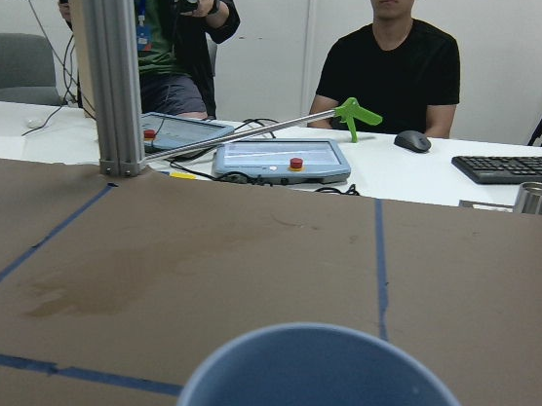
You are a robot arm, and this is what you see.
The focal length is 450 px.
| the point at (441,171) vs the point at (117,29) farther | The point at (441,171). |
